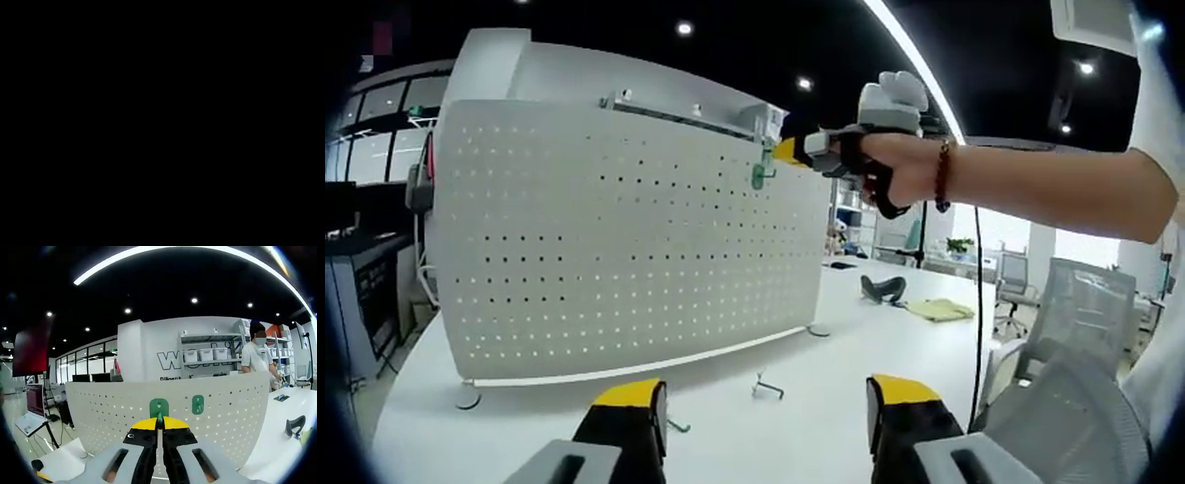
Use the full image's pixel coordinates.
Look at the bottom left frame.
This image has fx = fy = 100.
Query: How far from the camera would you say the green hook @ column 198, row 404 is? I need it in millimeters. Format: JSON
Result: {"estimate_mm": 203}
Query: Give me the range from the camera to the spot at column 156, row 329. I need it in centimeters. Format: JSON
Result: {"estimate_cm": 276.0}
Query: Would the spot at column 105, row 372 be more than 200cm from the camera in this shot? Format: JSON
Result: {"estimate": true}
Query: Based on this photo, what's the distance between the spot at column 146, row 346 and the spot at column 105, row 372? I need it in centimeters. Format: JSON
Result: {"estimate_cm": 190.7}
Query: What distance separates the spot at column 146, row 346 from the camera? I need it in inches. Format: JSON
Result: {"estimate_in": 109.4}
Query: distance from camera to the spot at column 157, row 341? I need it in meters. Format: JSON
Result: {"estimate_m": 2.729}
